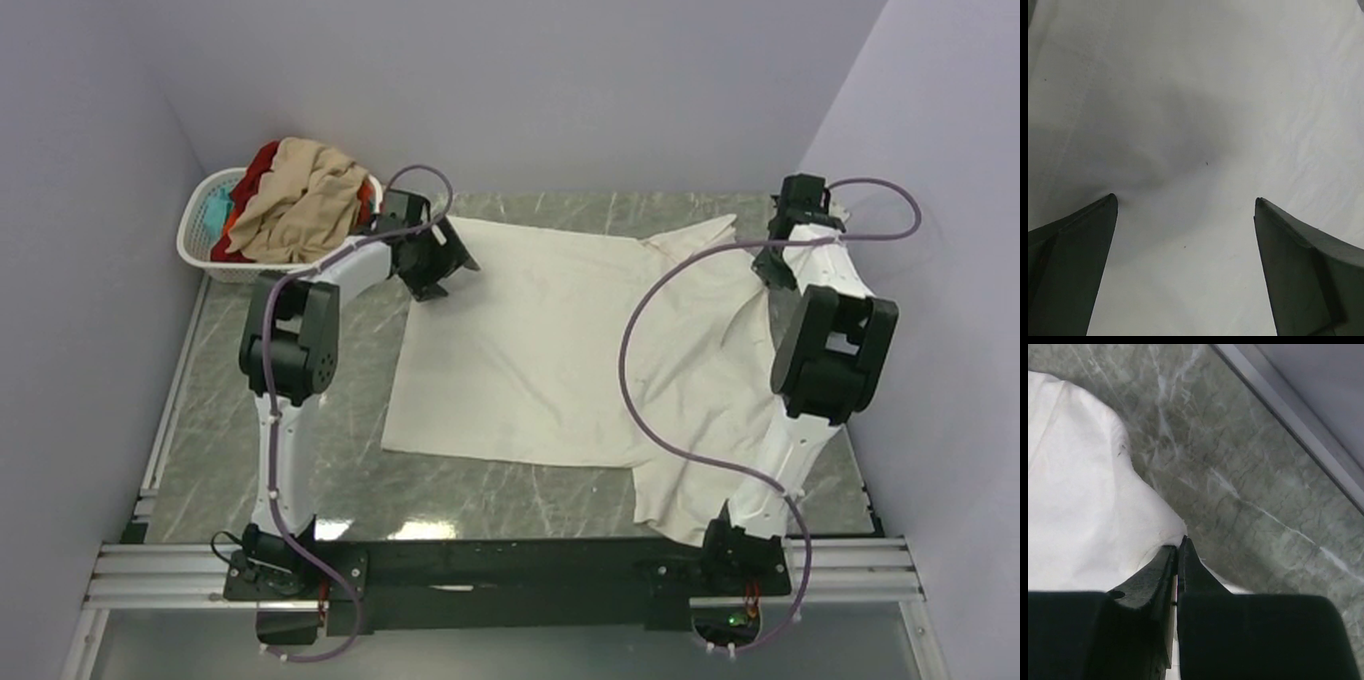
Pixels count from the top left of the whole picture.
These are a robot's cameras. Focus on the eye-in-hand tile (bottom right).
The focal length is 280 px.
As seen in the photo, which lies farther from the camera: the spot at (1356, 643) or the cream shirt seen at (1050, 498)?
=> spot at (1356, 643)
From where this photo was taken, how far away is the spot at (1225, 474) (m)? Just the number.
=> 0.210
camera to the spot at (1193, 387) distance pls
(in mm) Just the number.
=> 194
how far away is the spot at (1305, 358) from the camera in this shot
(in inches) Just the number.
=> 7.0
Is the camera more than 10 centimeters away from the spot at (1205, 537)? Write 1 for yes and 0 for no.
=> 1
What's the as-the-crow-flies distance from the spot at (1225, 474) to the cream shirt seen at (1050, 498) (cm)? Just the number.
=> 13.4
